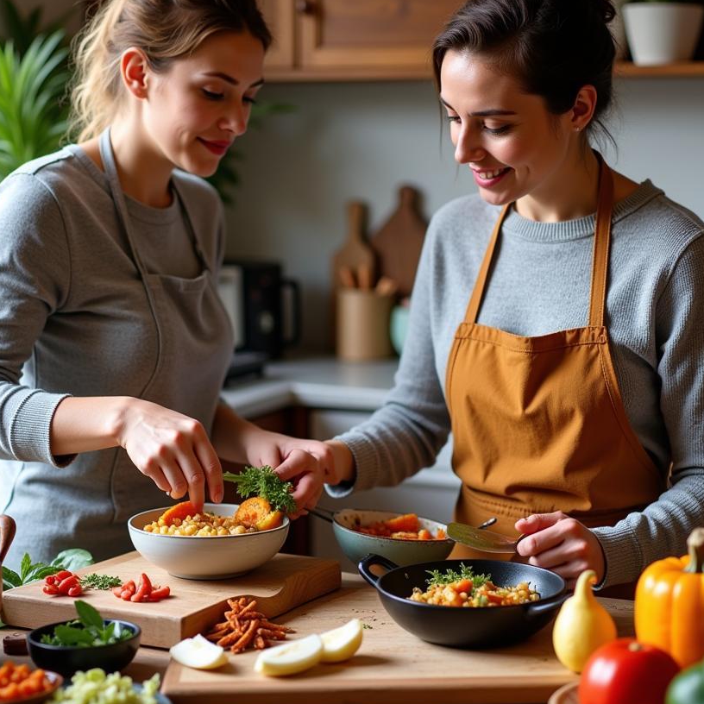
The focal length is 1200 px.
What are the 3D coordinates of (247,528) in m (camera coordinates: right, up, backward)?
(-0.14, -0.24, -1.61)

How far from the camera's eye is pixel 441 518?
3264 mm

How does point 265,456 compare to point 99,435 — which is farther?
point 265,456

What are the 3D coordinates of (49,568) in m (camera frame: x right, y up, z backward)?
(-0.40, -0.29, -1.61)

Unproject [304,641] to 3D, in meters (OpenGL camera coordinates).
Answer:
(-0.05, -0.33, -1.37)

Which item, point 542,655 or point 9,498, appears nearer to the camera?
point 542,655

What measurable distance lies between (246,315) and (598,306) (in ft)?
6.47

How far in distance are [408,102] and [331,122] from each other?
27cm

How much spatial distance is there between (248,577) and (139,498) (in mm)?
409

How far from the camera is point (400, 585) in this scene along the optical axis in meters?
1.47

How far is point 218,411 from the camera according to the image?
6.99 ft

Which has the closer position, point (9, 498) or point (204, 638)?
point (204, 638)

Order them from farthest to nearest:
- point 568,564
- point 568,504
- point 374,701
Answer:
1. point 568,504
2. point 568,564
3. point 374,701

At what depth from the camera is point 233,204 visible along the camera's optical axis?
4037mm

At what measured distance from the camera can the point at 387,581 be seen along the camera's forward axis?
1.46 metres

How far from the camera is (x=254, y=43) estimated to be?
1.96m

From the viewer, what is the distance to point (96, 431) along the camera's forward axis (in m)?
1.62

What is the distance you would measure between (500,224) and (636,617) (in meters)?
0.86

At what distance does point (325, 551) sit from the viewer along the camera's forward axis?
3.44 meters

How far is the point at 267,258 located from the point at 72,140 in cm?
101

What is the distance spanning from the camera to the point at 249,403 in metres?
3.15

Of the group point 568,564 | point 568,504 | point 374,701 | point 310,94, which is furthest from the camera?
point 310,94

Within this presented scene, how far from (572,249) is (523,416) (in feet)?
0.90
